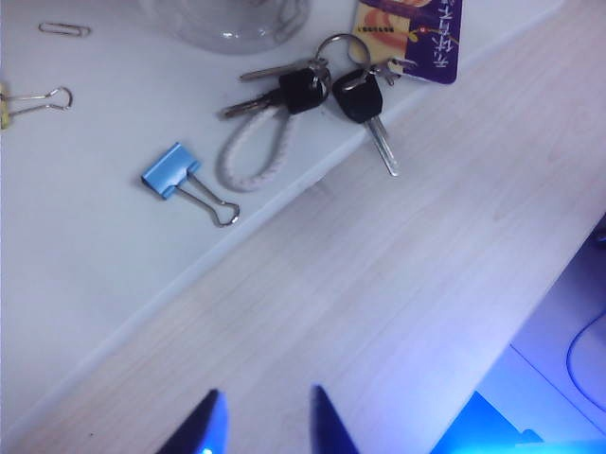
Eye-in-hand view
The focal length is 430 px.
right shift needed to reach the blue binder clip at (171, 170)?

Nope

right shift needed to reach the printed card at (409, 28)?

Yep

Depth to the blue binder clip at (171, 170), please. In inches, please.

The blue binder clip at (171, 170) sits about 8.3 inches away.

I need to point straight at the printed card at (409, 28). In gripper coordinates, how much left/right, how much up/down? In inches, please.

In the gripper's own frame, pointing the fingers straight at the printed card at (409, 28) calls for a shift of 2.7 inches right and 2.3 inches up.

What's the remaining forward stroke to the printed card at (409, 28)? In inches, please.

Something like 9.2 inches.

